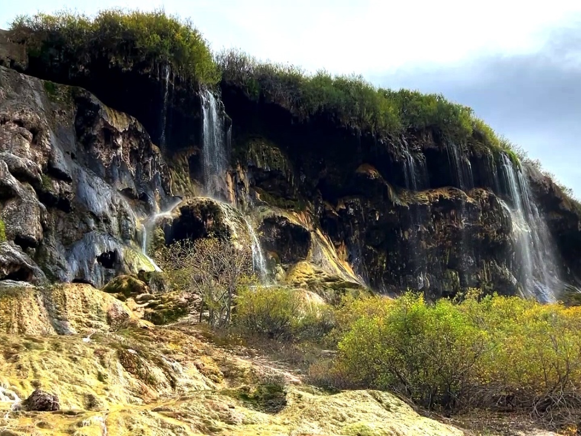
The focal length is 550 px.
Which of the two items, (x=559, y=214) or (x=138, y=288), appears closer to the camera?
(x=138, y=288)

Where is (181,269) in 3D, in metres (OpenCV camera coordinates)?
(-5.81, 2.74, 29.91)

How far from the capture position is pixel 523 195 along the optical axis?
59393mm

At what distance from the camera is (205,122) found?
44421 millimetres

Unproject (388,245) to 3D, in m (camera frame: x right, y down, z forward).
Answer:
(9.38, 2.62, 52.51)

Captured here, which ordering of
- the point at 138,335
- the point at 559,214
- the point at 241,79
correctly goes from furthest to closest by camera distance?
1. the point at 559,214
2. the point at 241,79
3. the point at 138,335

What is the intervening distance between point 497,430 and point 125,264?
23.3 metres

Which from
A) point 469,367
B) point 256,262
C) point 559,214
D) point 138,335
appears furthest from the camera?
point 559,214

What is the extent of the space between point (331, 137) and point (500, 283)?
878 inches

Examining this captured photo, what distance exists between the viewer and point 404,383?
48.5 ft

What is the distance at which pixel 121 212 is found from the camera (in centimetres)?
3467

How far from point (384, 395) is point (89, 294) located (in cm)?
1461

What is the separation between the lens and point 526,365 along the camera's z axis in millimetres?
14492

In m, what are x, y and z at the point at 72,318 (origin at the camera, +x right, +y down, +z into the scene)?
(-8.18, 3.79, 21.18)

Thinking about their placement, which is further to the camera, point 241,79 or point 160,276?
point 241,79

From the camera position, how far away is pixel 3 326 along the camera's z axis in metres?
18.0

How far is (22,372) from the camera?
12.1 metres

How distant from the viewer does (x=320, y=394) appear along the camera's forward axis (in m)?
13.3

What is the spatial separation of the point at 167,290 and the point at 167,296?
1.82m

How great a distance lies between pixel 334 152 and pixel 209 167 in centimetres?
1308

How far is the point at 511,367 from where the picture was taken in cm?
1477

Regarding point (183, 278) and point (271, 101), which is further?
point (271, 101)

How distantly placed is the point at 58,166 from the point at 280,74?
2502 cm
